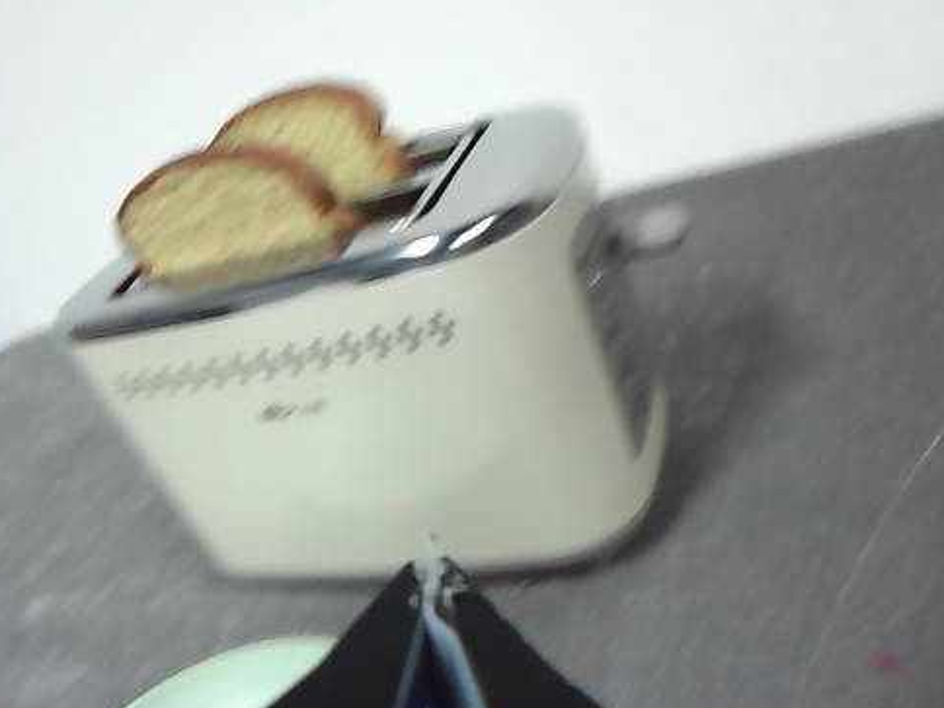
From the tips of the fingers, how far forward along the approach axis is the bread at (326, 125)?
Estimated 31.0cm.
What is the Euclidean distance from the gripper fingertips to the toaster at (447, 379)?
21.2cm in a straight line.
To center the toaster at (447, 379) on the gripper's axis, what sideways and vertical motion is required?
Move 0.7cm right and 3.8cm down.
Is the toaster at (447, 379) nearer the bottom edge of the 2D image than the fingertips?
No.
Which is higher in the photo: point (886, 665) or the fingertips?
The fingertips are higher in the photo.
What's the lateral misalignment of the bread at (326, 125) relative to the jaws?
Roughly 4.7cm left.
